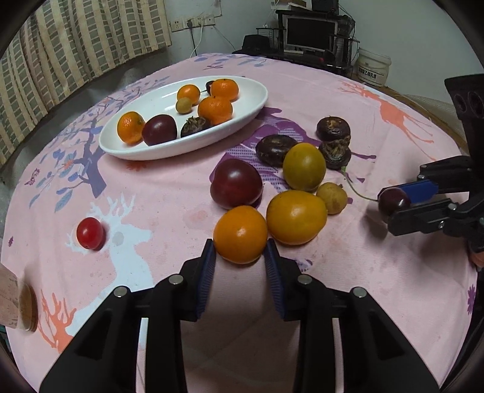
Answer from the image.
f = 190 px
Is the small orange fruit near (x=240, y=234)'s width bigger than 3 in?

no

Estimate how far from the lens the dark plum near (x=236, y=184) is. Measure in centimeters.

The depth is 12.9 cm.

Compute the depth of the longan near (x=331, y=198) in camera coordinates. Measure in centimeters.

12.6 cm, roughly.

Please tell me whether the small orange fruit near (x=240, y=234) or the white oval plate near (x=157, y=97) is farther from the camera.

It's the white oval plate.

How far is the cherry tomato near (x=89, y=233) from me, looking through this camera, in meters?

Close to 0.125 m.

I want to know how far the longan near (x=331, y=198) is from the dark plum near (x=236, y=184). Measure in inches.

roughly 2.8 in

